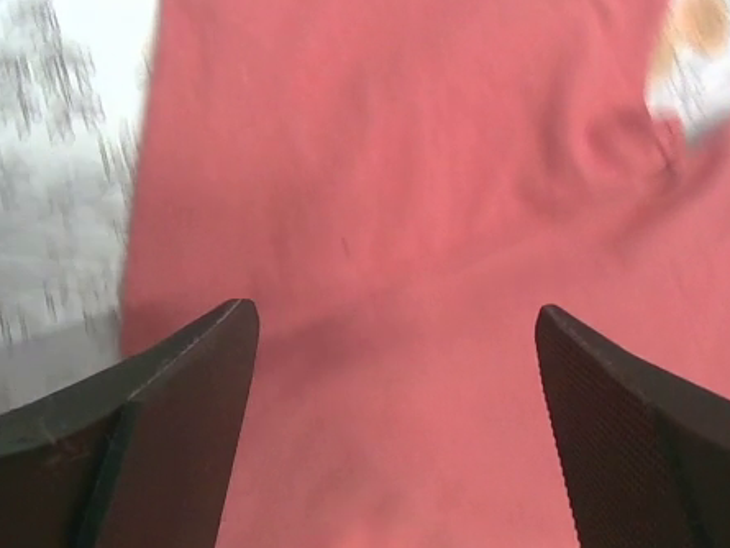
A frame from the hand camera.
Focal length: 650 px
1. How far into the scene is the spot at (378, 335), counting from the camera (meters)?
Roughly 0.221 m from the viewpoint.
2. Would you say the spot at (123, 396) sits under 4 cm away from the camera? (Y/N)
N
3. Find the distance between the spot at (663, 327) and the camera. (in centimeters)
The spot at (663, 327) sits about 26.8 cm away.
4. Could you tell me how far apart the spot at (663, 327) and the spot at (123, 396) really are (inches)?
Around 9.4 in.
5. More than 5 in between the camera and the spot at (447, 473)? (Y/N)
Y
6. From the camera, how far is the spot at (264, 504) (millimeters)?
212 mm or so.
